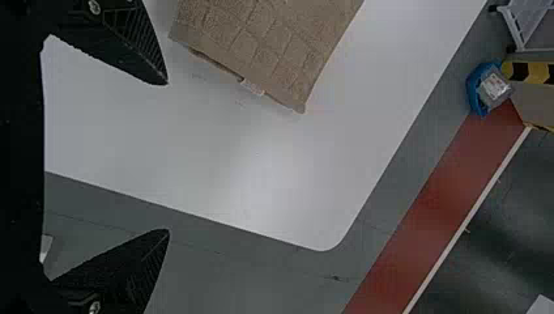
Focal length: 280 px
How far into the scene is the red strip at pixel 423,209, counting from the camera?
about 82.2 inches
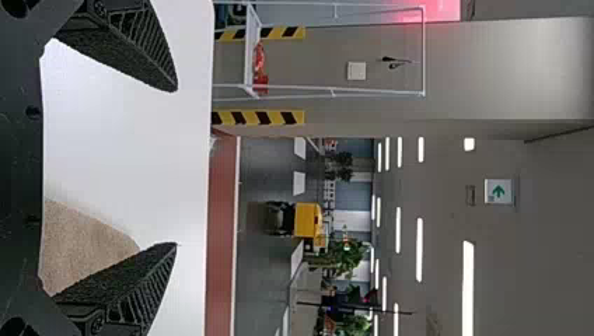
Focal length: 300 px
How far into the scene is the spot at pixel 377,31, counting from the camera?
about 84.6 inches
